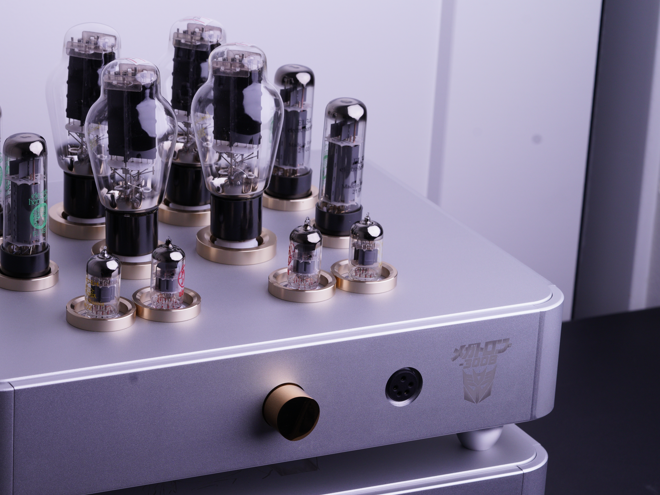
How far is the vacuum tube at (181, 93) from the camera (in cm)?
181.9
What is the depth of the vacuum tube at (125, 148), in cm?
176.2
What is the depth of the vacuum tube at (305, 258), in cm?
175.2
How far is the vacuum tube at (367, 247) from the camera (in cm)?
172.6
